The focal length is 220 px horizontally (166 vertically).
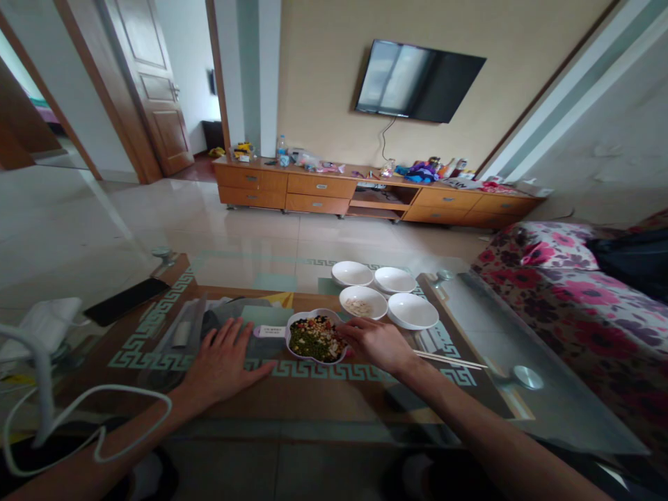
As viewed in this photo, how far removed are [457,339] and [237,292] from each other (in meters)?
0.823

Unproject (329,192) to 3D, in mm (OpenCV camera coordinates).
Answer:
(-44, -600, 1709)

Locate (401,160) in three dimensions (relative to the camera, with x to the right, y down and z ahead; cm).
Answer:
(61.2, -111.1, 210.4)

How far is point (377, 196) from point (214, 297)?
1.844 metres

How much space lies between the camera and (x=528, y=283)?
3.598ft

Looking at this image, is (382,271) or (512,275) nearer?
(382,271)

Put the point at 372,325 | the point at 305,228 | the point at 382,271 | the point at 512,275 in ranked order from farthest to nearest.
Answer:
the point at 305,228 > the point at 512,275 > the point at 382,271 > the point at 372,325

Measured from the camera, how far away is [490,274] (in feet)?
4.321

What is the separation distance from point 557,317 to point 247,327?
1226 millimetres

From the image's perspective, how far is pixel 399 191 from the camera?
2.293 m

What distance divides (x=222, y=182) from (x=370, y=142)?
1.330m

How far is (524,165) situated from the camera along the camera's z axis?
2.226m

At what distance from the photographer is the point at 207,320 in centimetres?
65.4

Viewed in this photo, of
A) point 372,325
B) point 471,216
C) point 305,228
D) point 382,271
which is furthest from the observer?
point 471,216

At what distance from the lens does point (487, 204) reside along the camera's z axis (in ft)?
6.649

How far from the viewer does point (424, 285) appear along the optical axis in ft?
2.829

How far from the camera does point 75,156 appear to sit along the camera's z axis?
2.510 meters

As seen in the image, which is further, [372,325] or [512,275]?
[512,275]

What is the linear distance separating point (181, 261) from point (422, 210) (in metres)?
1.856

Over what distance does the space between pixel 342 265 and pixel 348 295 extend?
131 mm

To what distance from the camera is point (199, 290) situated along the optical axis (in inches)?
36.74

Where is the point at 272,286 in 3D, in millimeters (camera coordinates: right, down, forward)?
(-187, 144, 631)
